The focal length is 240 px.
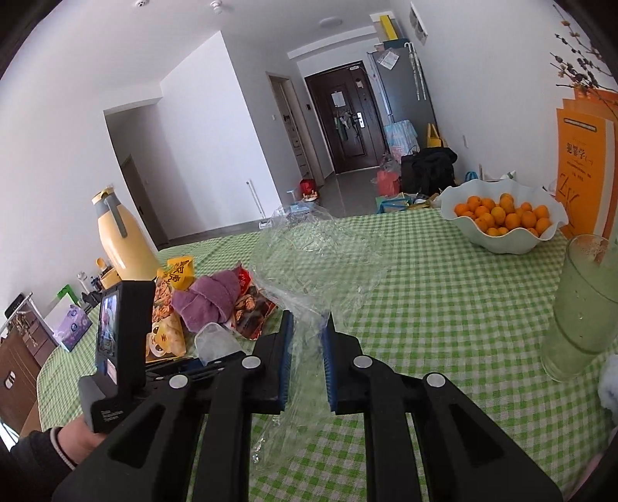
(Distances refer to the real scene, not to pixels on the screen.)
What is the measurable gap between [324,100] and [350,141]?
38.09 inches

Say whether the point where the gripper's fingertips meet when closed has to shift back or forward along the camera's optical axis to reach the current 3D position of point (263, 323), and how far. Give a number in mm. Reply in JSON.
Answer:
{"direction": "forward", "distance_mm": 156}

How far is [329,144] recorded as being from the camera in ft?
14.26

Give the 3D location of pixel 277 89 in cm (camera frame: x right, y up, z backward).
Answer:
(-46.7, 256.1, -300.9)

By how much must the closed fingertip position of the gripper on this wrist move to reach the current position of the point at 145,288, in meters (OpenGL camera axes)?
(-0.121, 0.012, -0.016)

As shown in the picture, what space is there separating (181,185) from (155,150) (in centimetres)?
84.0

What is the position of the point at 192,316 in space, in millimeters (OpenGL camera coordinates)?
(-154, -82, -288)

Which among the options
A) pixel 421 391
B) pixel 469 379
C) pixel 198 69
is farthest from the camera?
pixel 198 69

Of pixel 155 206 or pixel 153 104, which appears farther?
pixel 155 206

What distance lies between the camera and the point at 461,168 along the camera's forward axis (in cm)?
147.6

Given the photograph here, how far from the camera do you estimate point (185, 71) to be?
2173 millimetres

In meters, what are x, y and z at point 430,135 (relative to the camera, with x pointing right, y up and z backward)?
(1.342, 1.307, -2.095)

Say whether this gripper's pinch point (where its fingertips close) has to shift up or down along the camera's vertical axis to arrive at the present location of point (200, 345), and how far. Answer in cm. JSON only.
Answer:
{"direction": "down", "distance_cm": 6.1}

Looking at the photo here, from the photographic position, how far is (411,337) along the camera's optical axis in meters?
0.21

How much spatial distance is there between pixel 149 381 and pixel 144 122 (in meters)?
4.36

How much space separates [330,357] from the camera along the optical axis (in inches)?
3.19

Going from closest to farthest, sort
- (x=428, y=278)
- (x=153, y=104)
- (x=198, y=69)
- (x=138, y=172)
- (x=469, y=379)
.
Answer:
(x=469, y=379) → (x=428, y=278) → (x=198, y=69) → (x=153, y=104) → (x=138, y=172)

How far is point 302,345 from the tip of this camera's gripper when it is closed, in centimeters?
2.7

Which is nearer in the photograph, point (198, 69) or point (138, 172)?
point (198, 69)

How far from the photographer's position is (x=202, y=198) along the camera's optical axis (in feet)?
10.71

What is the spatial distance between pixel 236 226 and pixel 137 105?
98.48 inches

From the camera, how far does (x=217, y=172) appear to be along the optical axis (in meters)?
2.93

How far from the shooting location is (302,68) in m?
3.57

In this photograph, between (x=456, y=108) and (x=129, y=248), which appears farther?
(x=456, y=108)

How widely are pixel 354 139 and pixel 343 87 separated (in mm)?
1077

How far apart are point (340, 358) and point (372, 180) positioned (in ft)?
12.27

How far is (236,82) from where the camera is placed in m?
2.14
